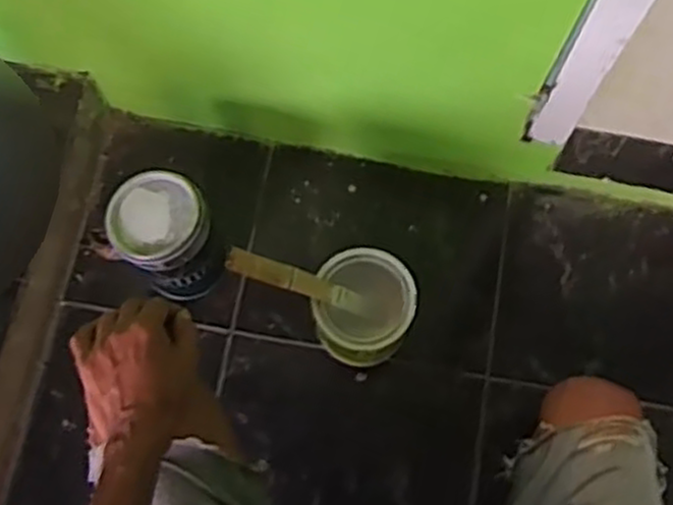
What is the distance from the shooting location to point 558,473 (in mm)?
758

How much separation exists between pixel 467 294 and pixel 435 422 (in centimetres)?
15.3

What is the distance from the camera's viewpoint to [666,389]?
915 millimetres

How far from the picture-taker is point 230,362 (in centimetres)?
94.0

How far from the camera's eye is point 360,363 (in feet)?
3.056

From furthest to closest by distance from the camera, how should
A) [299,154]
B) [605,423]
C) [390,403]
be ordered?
[299,154] > [390,403] > [605,423]

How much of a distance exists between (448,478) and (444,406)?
7.8 centimetres

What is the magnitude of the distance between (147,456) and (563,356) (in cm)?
52.5

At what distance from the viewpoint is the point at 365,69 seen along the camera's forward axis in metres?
0.849

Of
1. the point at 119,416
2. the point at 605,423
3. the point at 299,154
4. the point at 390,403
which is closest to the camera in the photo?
the point at 119,416

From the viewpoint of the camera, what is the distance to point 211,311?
950 millimetres

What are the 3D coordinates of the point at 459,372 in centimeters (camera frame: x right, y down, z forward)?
(14.2, 13.8, 92.8)

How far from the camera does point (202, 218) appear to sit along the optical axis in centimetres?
82.1

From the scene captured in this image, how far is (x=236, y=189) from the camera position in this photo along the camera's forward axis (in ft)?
3.265

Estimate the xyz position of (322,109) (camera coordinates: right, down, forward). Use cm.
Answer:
(-1.7, -16.5, 91.4)

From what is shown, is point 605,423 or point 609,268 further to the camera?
point 609,268

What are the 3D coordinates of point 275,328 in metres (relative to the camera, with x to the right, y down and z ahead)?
(-0.073, 0.091, 0.960)

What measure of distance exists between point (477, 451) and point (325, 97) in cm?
43.1

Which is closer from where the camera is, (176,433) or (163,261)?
(176,433)

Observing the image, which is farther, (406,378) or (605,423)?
(406,378)

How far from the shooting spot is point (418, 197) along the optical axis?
0.991 meters

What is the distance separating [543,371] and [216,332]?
1.256ft

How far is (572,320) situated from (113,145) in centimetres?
60.5
